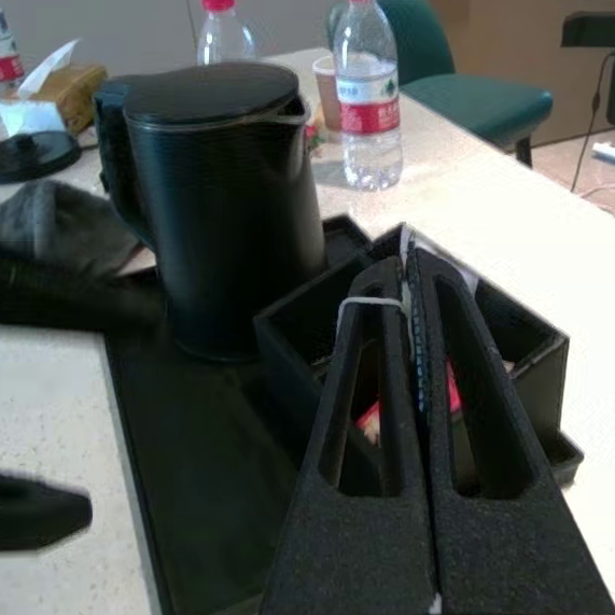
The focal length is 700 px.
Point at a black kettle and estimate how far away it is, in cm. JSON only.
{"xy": [200, 125], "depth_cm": 43.6}
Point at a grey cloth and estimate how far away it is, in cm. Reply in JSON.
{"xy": [57, 224], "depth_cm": 69.3}
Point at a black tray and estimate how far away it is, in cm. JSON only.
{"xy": [205, 423], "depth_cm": 47.5}
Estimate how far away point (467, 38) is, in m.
2.651
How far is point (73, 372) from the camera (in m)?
0.550
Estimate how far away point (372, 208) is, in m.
0.717
